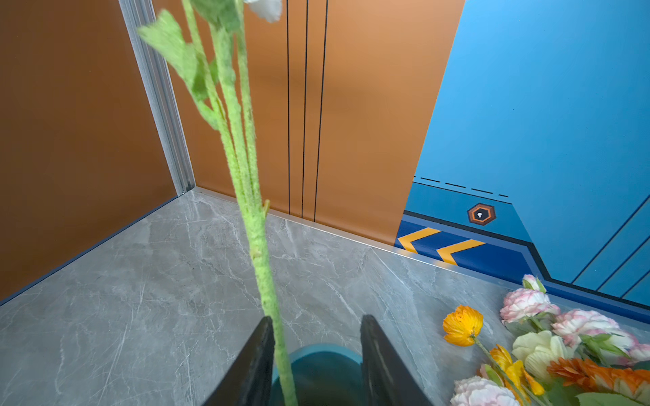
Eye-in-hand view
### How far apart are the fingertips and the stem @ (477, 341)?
33.9 cm away.

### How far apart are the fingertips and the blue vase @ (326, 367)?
5.6 cm away.

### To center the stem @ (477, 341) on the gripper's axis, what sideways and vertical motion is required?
Shift 22.2 cm to the right and 22.0 cm down.

